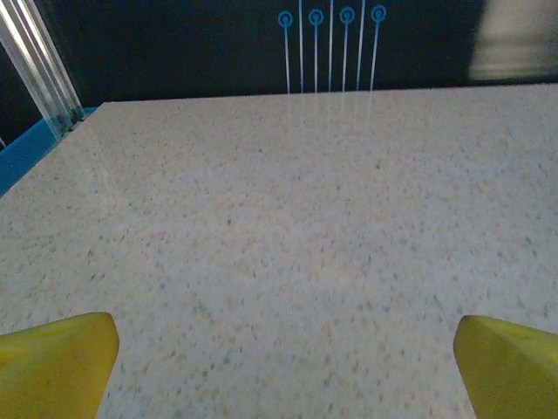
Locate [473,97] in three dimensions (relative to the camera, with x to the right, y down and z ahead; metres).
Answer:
(0.233, -0.133, 0.401)

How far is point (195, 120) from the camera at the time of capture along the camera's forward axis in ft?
1.32

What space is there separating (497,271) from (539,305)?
0.090 ft

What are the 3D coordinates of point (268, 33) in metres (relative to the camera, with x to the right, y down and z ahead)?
(-0.012, -0.217, 0.418)

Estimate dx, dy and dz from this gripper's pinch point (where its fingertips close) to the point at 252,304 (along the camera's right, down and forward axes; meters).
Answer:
(-0.017, 0.023, 0.111)

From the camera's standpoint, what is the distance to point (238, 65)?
17.51 inches

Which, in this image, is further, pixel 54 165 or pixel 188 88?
pixel 188 88

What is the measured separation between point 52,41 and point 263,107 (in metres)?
0.29

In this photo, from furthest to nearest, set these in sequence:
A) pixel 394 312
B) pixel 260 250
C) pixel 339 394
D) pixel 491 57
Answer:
1. pixel 491 57
2. pixel 260 250
3. pixel 394 312
4. pixel 339 394

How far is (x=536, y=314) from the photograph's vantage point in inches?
7.33

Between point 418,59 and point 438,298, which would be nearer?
point 438,298

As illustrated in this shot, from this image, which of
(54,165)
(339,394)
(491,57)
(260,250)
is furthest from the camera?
(491,57)

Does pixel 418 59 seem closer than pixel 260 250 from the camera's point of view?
No

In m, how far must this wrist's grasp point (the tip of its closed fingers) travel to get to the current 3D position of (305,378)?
0.09

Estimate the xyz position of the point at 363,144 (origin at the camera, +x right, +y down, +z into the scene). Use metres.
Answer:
(0.084, -0.064, 0.337)

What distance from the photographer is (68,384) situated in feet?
0.24

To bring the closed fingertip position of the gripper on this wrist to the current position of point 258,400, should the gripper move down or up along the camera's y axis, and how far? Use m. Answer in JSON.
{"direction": "down", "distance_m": 0.058}

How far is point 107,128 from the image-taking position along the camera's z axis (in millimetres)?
405

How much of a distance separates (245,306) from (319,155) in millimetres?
174

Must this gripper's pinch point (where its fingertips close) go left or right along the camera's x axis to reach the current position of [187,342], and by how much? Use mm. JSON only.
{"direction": "left", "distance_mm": 52}

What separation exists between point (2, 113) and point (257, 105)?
30.7 cm

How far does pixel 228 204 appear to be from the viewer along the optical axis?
0.28m

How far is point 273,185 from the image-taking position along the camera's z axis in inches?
11.60

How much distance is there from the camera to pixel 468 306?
19.3 centimetres

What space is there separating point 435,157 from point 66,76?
0.48 m

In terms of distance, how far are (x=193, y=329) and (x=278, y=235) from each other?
88 millimetres

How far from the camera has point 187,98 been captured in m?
0.48
